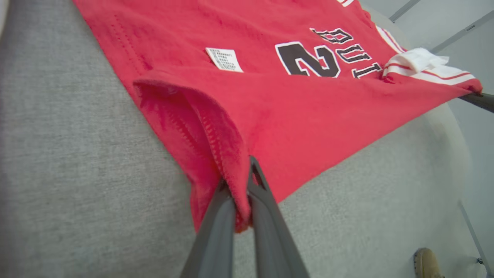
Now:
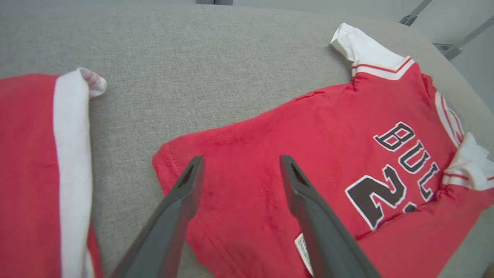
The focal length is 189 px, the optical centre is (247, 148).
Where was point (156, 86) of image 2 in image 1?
out of view
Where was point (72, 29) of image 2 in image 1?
out of view
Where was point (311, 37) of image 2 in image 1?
out of view
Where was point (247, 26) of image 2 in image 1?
out of view
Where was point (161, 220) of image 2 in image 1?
on the gripper
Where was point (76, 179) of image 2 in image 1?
out of view
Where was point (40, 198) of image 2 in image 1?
out of view
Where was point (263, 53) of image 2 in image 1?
out of view
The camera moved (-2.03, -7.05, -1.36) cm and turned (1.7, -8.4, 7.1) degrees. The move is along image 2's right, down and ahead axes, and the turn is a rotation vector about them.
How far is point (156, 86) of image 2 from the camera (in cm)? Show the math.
In image 1: out of view, so can't triangulate
Depth by eye ≈ 17.8 cm
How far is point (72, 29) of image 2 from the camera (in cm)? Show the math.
In image 1: out of view, so can't triangulate
Depth by eye ≈ 18.6 cm
